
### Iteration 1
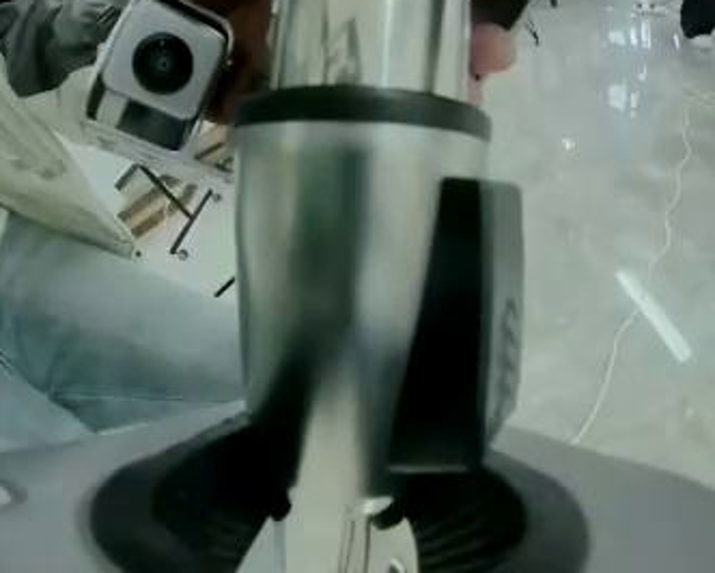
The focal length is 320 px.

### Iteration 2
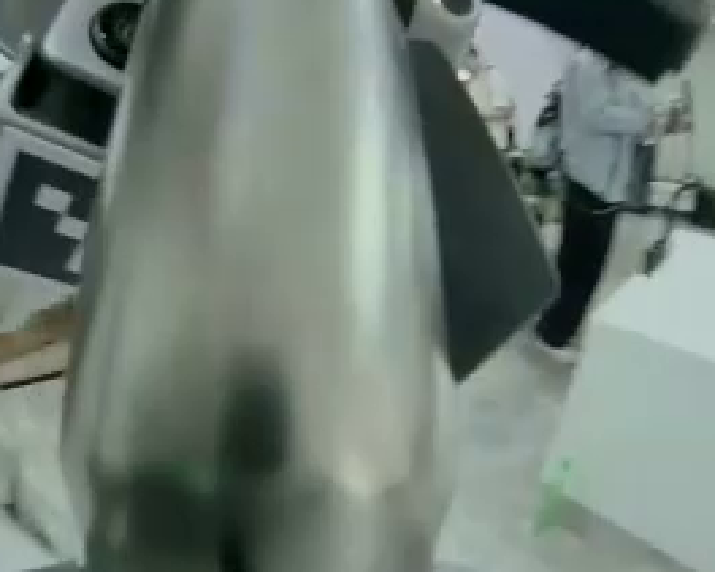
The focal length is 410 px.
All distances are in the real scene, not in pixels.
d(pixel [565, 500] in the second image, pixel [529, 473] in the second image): 13.7 centimetres
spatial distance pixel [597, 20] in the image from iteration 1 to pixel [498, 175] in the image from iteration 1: 152.2 centimetres
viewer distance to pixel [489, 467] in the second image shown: 121.6 centimetres
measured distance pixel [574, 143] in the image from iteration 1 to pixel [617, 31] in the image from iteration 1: 110.2 centimetres
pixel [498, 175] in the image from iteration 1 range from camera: 95.9 centimetres
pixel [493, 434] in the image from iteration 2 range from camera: 135.6 centimetres
